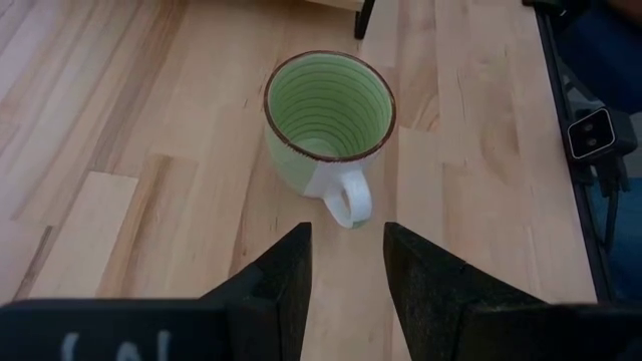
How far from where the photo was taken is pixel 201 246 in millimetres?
267

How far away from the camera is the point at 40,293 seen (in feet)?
0.78

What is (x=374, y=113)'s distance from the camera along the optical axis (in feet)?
0.77

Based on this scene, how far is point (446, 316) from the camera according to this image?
6.5 cm

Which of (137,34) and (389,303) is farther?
(137,34)

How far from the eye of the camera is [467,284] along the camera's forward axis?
0.07 metres

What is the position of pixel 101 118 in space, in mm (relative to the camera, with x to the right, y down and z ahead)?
(-205, -60, 297)

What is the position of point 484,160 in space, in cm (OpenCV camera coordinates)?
(17.1, -2.5, 34.5)

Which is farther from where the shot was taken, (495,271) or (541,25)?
(541,25)

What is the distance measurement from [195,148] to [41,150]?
127 mm

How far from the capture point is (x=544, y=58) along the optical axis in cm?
42.2

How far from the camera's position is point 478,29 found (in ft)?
1.39

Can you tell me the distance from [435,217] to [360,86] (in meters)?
0.15

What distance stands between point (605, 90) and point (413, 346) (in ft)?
4.07

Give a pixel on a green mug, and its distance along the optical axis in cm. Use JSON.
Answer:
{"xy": [329, 118], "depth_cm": 27.2}

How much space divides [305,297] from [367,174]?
9.24 inches

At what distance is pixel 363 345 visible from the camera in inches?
10.14

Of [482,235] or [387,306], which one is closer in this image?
[387,306]
